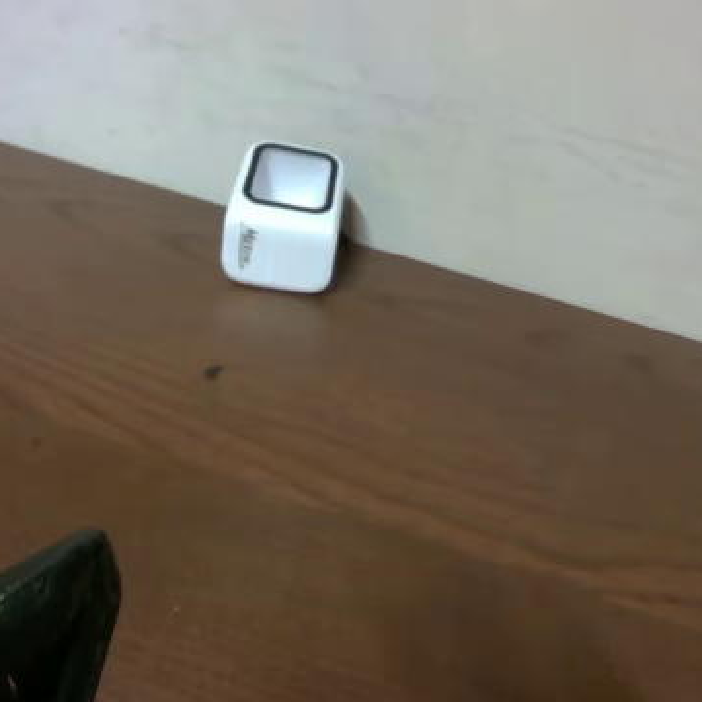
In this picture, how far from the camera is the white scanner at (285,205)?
49.8 cm
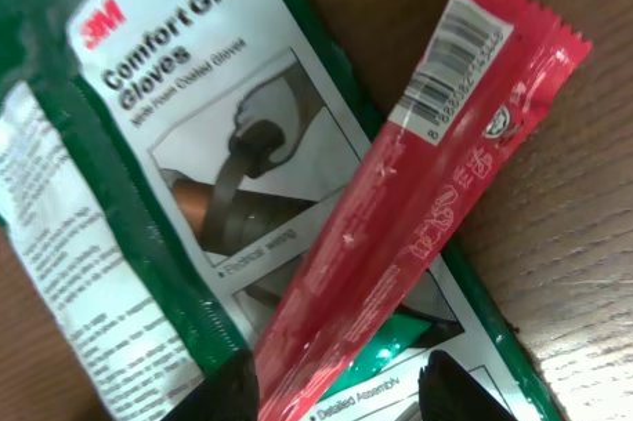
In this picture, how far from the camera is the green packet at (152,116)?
12.5 cm
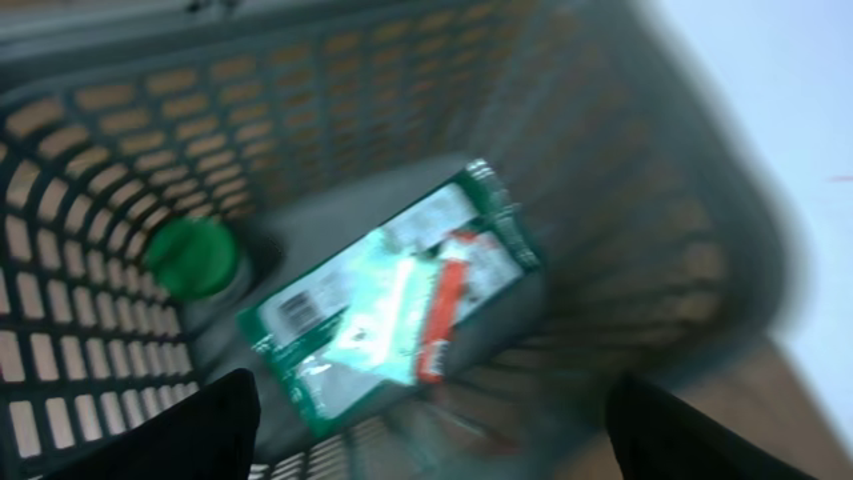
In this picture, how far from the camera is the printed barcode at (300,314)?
41.8 cm
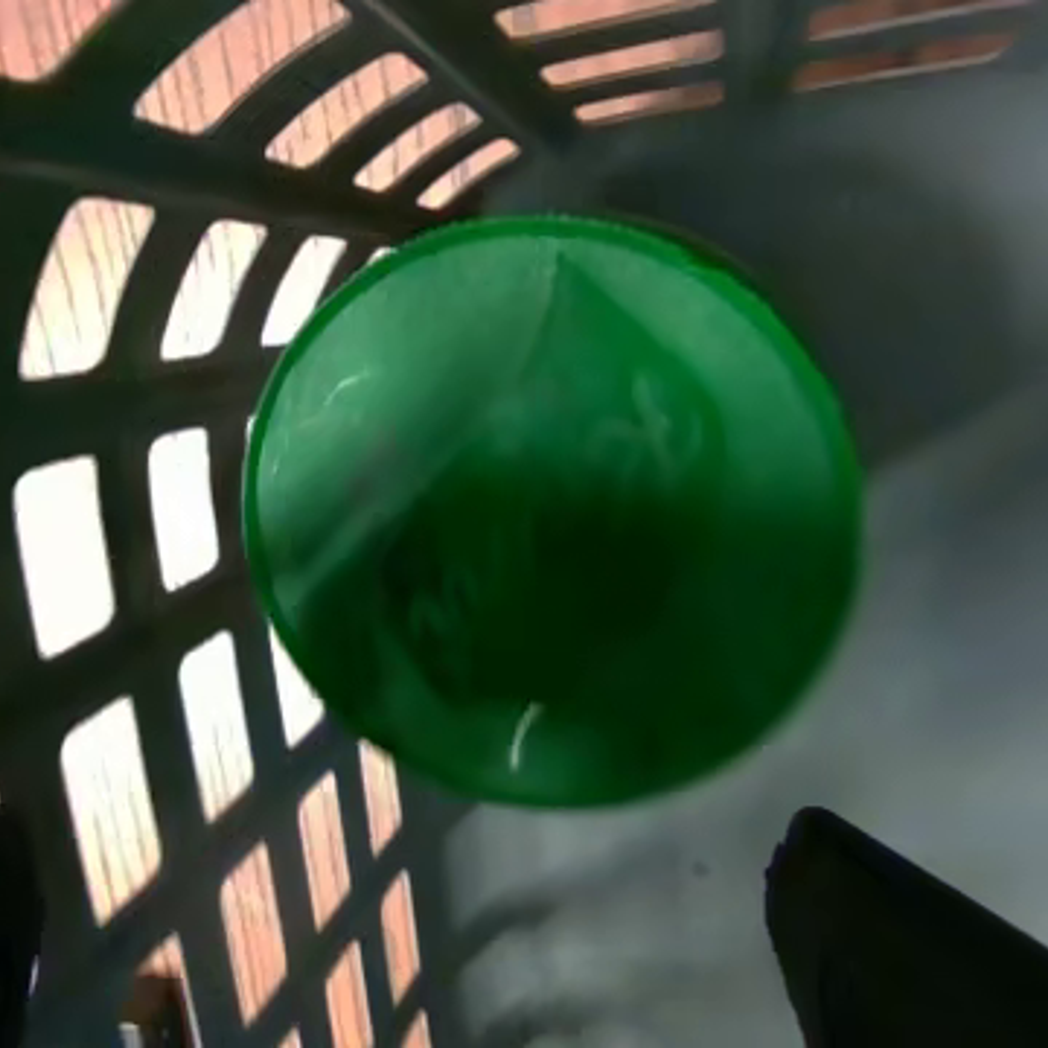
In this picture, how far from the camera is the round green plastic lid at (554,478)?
9.8 cm
